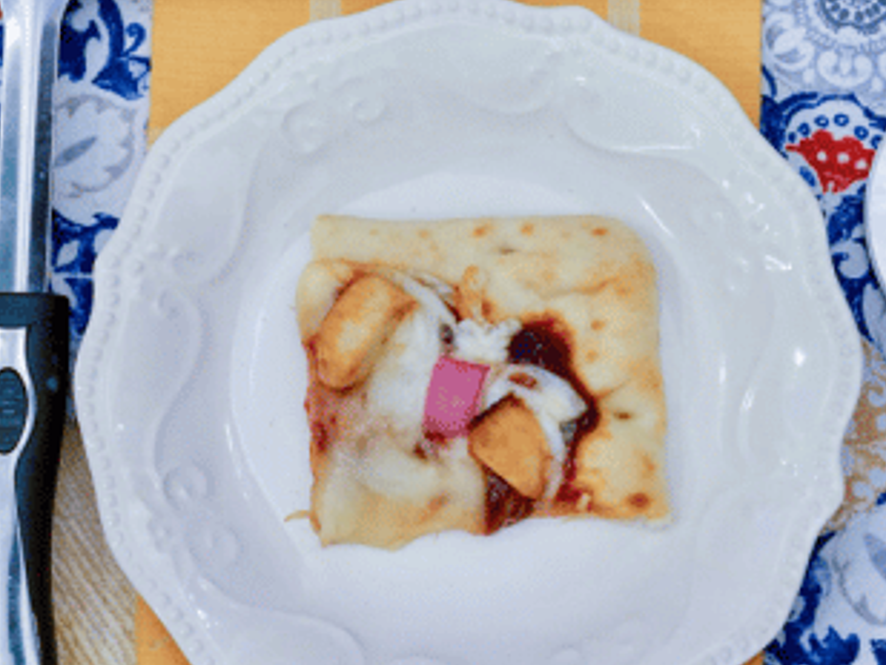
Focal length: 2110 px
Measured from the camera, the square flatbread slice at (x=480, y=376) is 24.6 inches away.
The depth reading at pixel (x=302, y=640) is 24.6 inches.
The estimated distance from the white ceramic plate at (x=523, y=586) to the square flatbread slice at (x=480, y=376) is 2.6 inches.
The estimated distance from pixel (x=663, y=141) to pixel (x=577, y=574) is 5.2 inches.
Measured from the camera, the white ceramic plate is 25.2 inches away.
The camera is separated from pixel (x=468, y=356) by 24.8 inches.
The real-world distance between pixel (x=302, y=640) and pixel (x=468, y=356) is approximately 3.8 inches.
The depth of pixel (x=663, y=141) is 24.7 inches.
